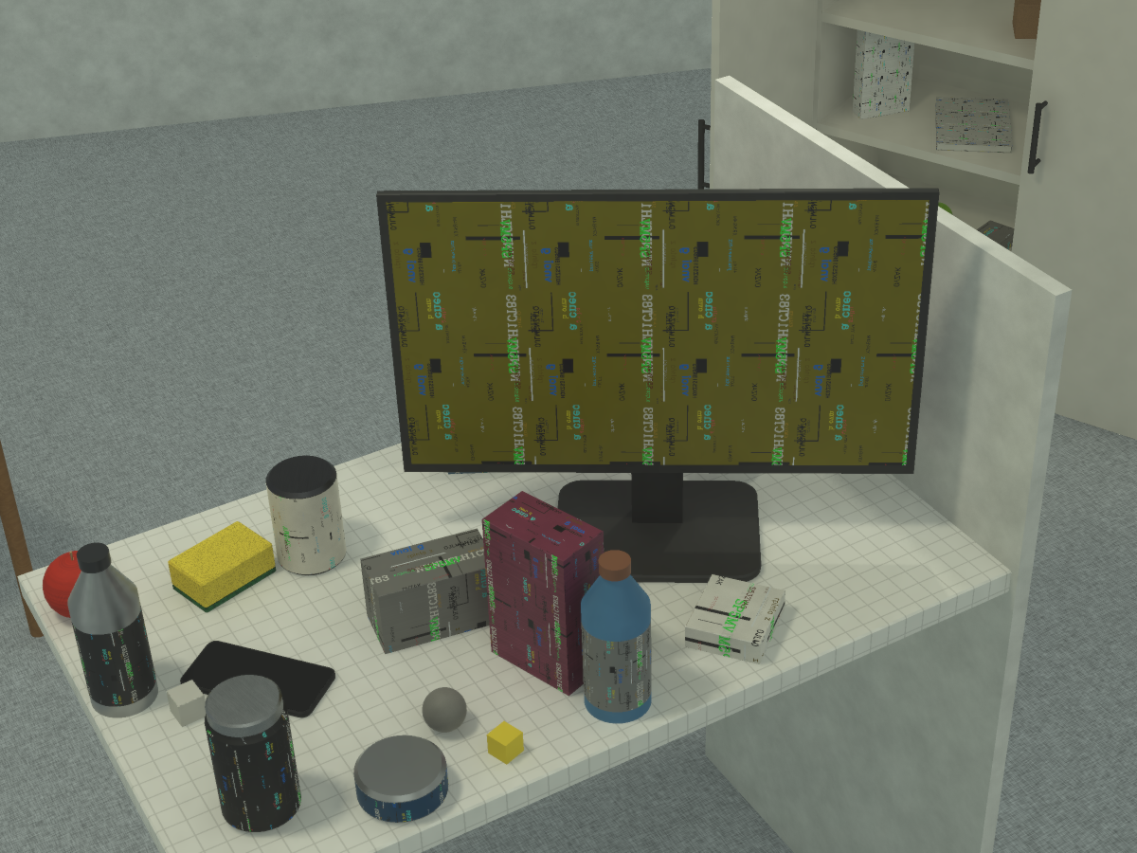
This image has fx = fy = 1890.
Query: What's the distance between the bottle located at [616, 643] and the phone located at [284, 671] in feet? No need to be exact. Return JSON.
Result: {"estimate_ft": 1}
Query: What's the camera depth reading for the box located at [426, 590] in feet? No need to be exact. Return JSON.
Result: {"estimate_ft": 6}
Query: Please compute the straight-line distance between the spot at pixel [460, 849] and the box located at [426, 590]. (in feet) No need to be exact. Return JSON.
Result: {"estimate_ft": 3}
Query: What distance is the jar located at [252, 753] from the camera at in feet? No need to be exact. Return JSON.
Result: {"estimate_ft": 5}
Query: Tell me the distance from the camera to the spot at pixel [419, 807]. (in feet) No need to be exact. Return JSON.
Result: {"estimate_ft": 6}
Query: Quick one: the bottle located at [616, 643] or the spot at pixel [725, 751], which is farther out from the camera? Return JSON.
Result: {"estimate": "spot at pixel [725, 751]"}
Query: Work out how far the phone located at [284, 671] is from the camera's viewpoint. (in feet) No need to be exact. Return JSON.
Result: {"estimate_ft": 6}
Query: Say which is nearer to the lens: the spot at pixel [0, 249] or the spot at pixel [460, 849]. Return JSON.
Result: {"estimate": "spot at pixel [460, 849]"}
